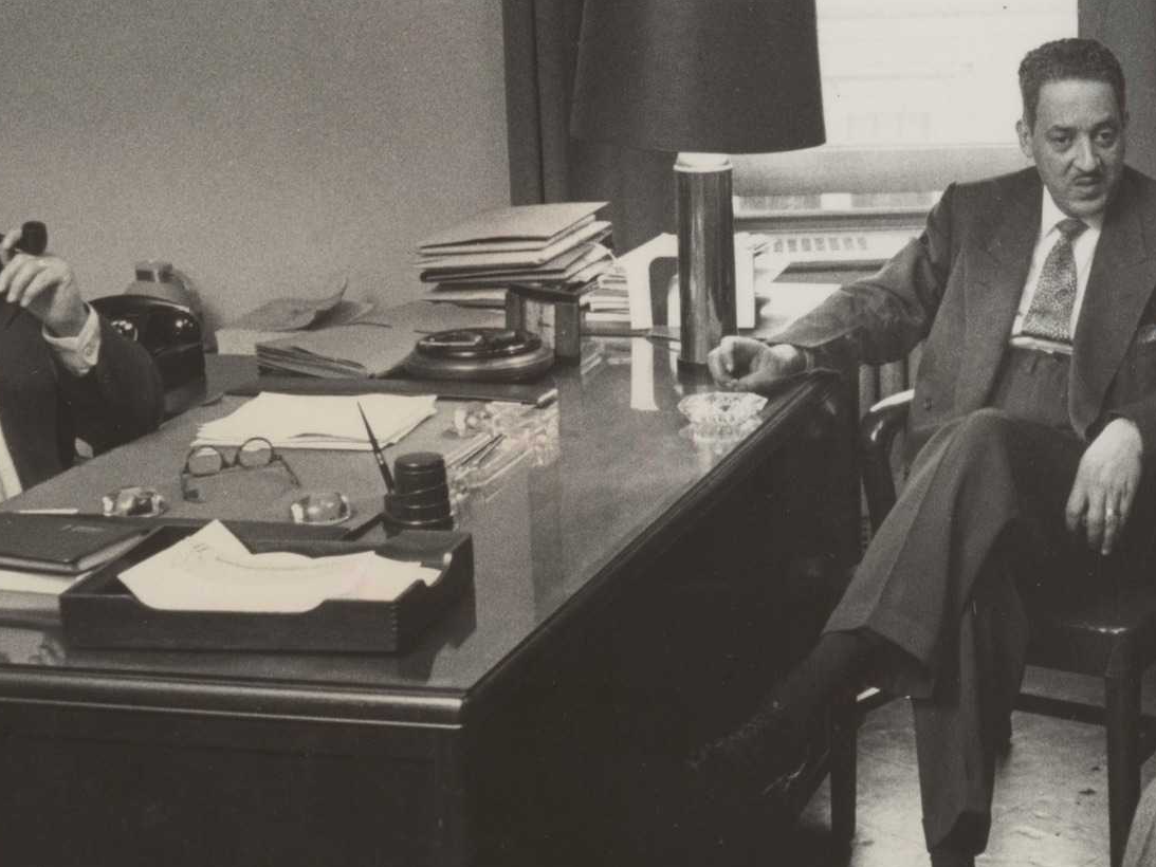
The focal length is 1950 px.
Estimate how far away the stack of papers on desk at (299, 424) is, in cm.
278.3
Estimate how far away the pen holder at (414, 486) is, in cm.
228.3
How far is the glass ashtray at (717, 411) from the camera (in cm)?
295.7
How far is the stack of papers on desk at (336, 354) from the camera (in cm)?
321.3
